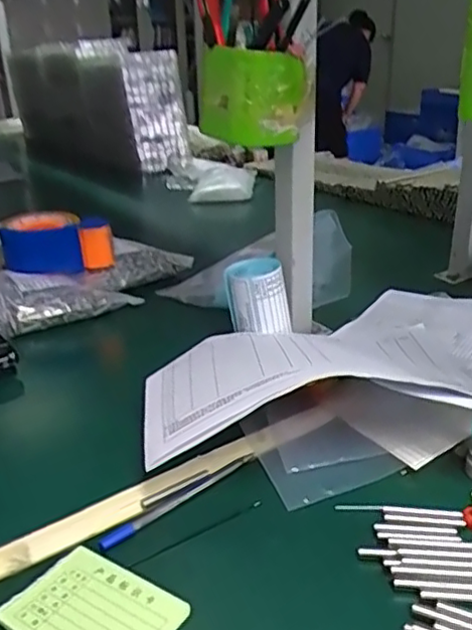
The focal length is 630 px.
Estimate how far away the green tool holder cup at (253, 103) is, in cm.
58.3
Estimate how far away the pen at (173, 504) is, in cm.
48.2
